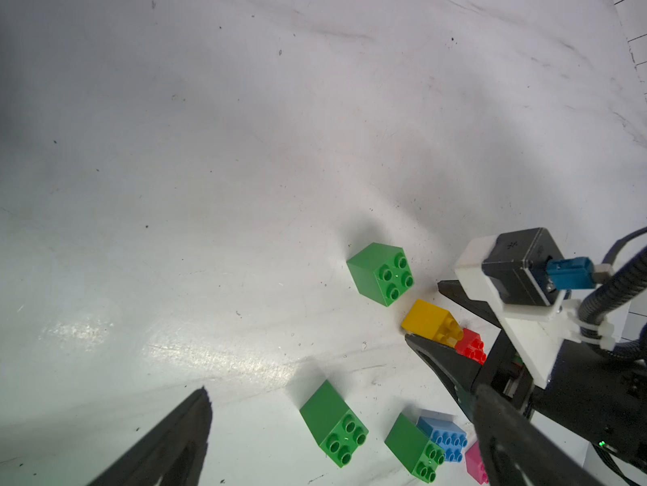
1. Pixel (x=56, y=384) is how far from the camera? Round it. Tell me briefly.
Looks like 0.15 m.
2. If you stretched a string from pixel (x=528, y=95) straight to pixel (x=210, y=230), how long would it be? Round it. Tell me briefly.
Straight line: 0.38 m.
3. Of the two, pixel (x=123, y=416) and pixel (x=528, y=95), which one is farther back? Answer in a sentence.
Pixel (x=528, y=95) sits farther back.
